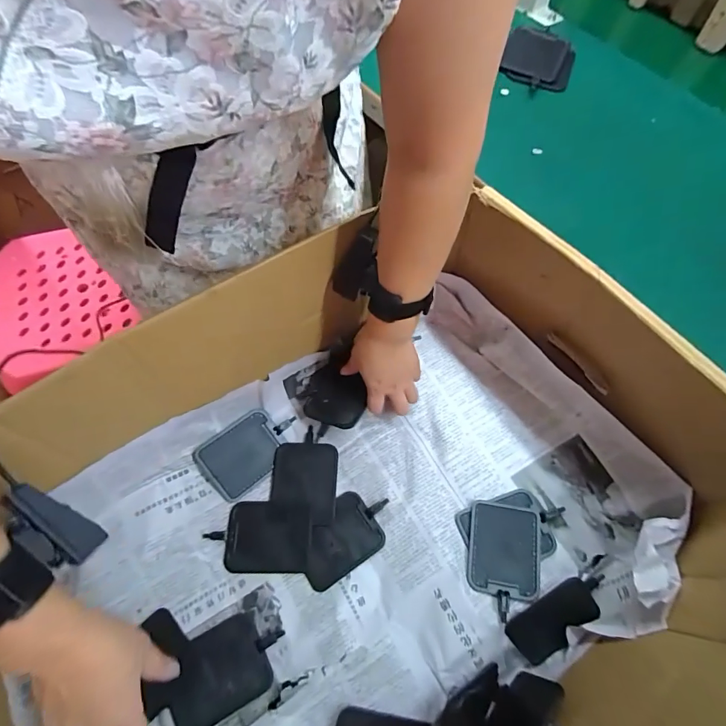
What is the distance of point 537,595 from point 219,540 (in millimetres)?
368

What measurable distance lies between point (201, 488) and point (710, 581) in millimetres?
539

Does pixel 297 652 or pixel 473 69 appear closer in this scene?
pixel 473 69

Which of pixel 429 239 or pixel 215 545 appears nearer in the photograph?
pixel 429 239

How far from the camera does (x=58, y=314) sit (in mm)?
703

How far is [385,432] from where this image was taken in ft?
1.815

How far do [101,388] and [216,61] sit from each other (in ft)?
0.913

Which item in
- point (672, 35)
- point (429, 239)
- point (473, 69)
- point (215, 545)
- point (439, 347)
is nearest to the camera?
point (473, 69)

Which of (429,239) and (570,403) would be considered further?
(570,403)

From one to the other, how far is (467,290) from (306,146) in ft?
0.869

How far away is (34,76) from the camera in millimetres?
176

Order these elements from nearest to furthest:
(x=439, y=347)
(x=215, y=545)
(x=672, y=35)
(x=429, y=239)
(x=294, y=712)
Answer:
(x=429, y=239), (x=294, y=712), (x=215, y=545), (x=439, y=347), (x=672, y=35)

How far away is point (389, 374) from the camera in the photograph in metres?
0.487

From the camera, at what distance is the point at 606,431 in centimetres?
45.5

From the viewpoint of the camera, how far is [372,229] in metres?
0.419

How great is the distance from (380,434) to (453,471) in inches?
4.10

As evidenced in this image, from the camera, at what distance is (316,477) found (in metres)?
0.526

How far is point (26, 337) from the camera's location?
67.9 centimetres

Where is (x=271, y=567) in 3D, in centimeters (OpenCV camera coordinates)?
(-10.6, 23.8, 48.1)

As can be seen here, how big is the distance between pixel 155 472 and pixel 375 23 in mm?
476

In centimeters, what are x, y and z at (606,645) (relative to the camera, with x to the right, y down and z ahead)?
(25.6, 29.7, 42.5)

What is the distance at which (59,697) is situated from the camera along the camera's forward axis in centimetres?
28.1

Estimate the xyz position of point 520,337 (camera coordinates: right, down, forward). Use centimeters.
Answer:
(18.6, -2.8, 49.7)
